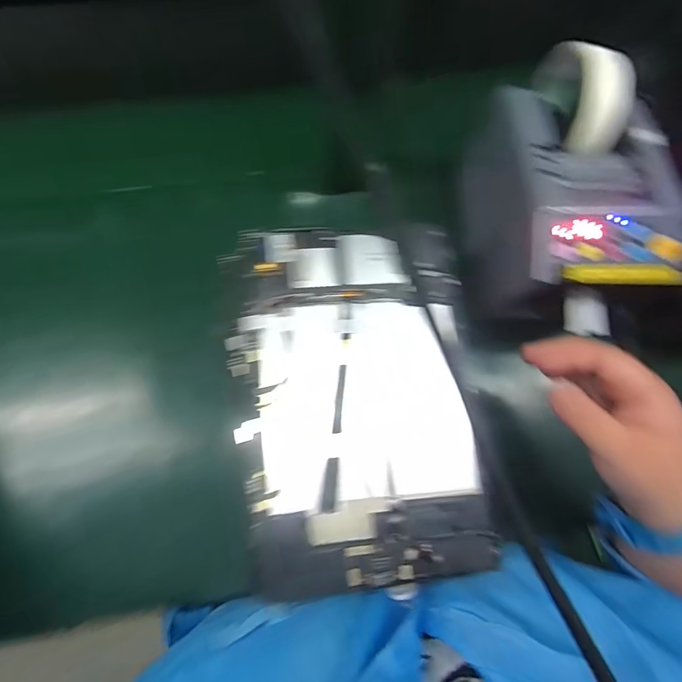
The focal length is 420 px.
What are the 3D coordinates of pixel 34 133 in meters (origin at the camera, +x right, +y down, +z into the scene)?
(-0.324, -0.220, 0.442)

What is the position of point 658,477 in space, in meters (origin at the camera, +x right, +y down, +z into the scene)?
(0.185, 0.080, 0.244)

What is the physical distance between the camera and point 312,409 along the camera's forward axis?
27.2cm

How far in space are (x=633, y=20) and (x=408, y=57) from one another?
0.555m

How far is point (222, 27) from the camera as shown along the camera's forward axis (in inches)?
21.96

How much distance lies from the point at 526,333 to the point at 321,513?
0.220 m

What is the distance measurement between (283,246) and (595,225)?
8.42 inches

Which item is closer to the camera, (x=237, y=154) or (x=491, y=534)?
(x=491, y=534)

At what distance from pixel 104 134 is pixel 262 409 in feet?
1.382

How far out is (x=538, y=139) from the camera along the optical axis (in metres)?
0.301

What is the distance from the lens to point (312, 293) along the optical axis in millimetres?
293

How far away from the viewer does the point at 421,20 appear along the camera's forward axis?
1110 mm

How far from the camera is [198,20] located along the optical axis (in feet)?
1.828

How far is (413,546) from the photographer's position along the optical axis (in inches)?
9.81

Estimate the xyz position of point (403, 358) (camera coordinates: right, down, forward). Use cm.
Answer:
(4.3, 1.2, 29.1)

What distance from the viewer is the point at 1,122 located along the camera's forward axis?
42.7 centimetres

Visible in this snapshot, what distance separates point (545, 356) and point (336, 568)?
0.189m

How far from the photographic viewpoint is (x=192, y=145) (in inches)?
20.98

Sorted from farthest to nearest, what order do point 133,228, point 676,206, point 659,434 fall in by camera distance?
point 133,228 > point 676,206 > point 659,434

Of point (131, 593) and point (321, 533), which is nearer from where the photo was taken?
point (321, 533)

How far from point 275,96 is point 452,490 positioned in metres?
0.537

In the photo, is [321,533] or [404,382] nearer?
[321,533]

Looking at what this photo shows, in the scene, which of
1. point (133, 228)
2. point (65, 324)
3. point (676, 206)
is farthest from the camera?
point (133, 228)
